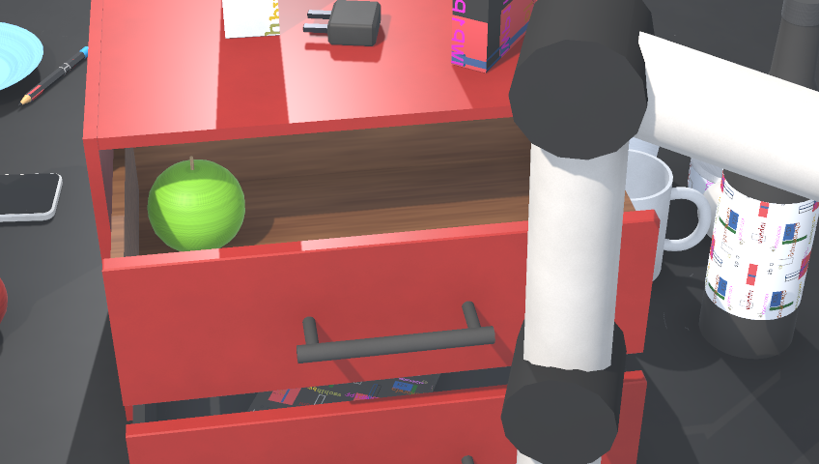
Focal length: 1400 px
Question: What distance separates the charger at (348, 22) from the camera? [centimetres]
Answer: ~100.9 centimetres

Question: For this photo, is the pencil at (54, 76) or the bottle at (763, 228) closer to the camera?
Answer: The bottle

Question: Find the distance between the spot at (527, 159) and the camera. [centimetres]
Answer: ~111.1 centimetres

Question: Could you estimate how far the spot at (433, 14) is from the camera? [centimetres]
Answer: ~106.0 centimetres

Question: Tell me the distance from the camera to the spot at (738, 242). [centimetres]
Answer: ~106.3 centimetres

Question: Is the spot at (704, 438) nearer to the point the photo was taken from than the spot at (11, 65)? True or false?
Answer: True

